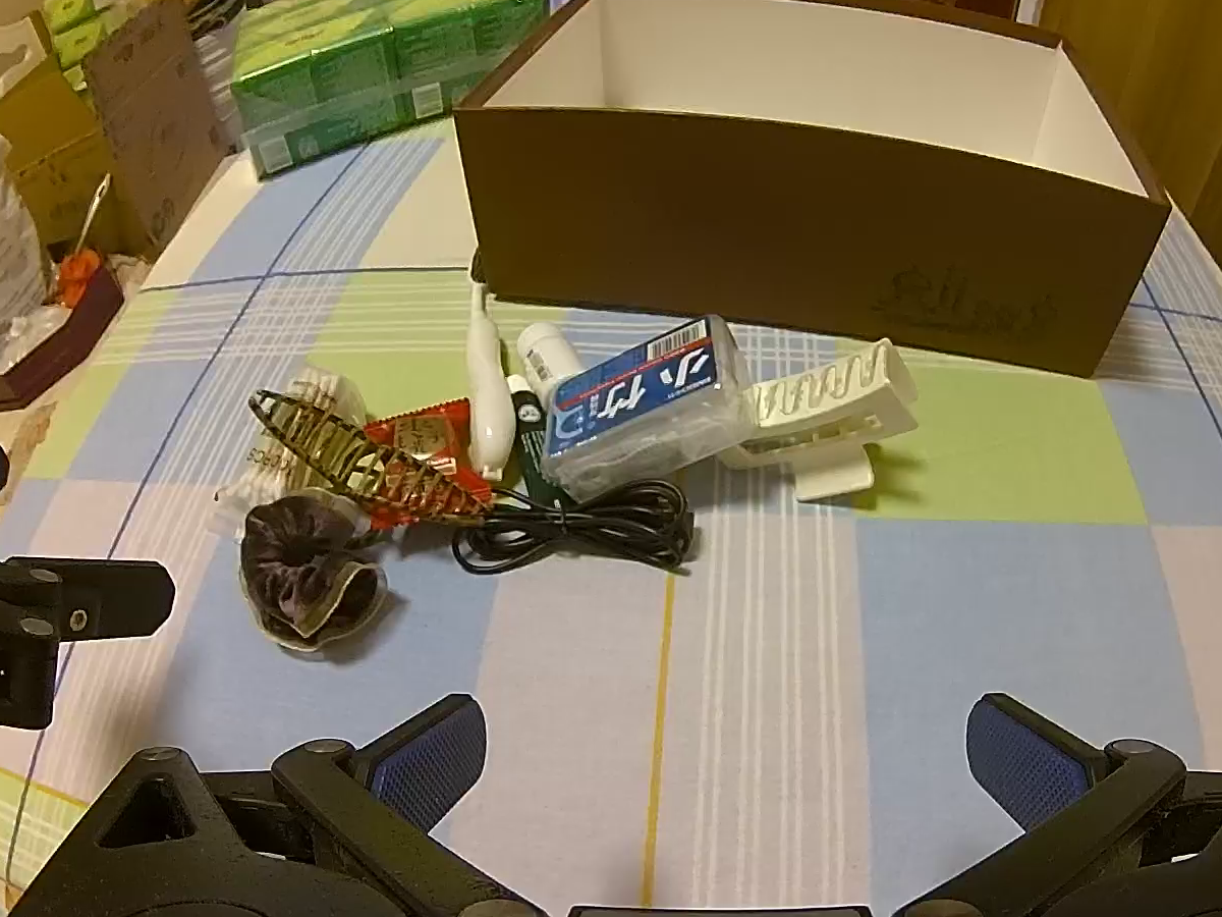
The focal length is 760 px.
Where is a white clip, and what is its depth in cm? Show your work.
Location: (820, 421)
Edges: (800, 373), (842, 493)
Size in the image = √((842 − 800)² + (493 − 373)²) = 127 px
Real size ≈ 5.3 cm
Distance from the camera = focal length × real size / size in the image = 760 × 5.3 / 127 = 31.7 cm
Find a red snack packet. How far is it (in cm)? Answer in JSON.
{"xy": [435, 434], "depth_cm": 30.4}
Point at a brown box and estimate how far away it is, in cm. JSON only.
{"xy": [842, 163], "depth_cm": 30.3}
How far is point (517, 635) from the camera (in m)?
0.284
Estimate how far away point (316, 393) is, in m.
0.313
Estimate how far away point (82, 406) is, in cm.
35.3
